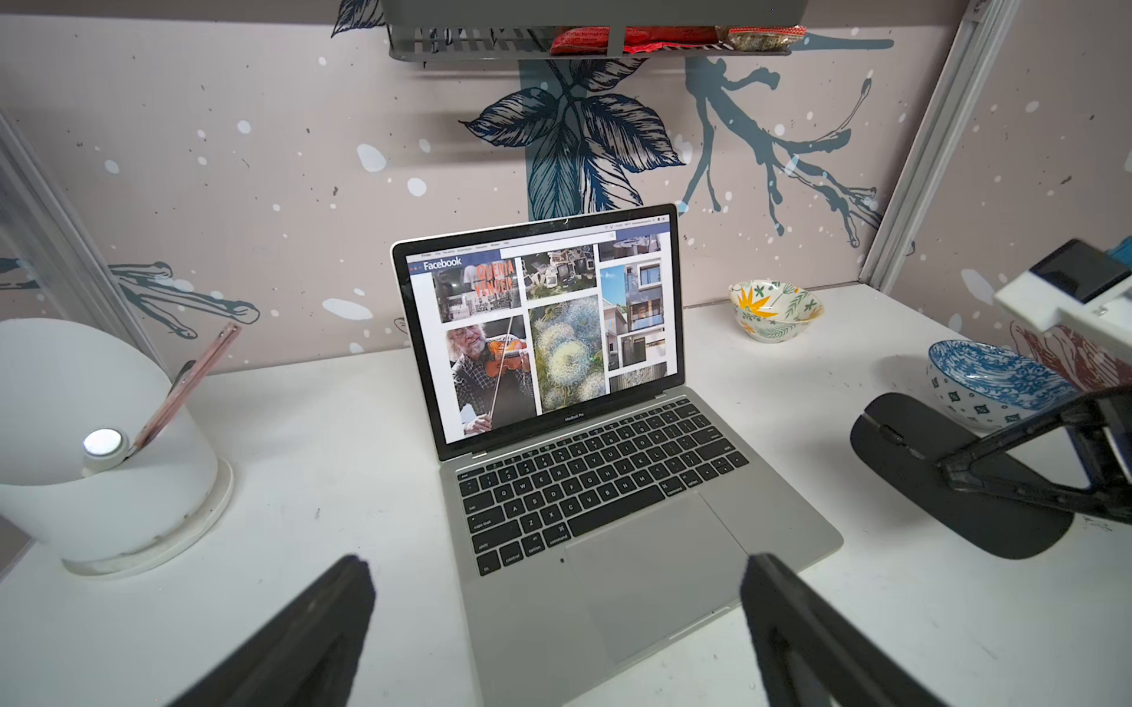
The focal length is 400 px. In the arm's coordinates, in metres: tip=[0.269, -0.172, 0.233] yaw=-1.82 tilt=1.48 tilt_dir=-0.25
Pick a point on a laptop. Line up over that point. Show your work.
Laptop: at (615, 504)
Spot straight below the gripper: below the picture
Offset right in the picture ≈ 0.052 m
Offset up in the picture ≈ 0.182 m
Picture right, in the arm's axes = (cos(yaw), sin(yaw)) = (cos(-1.82), sin(-1.82)) = (-0.247, -0.969)
Picture up, in the arm's axes = (-sin(yaw), cos(yaw)) = (0.969, -0.247)
Move = offset right * picture right + offset up * picture up = 0.052 * (-0.247, -0.969) + 0.182 * (0.969, -0.247) = (0.164, -0.095) m
Goal = tip + move = (0.269, -0.172) + (0.164, -0.095) = (0.433, -0.267) m
Distance to move = sqrt(0.164^2 + (-0.095)^2) = 0.190 m
Lined up to begin with (within 0.02 m)? 0.190 >= 0.02, so no
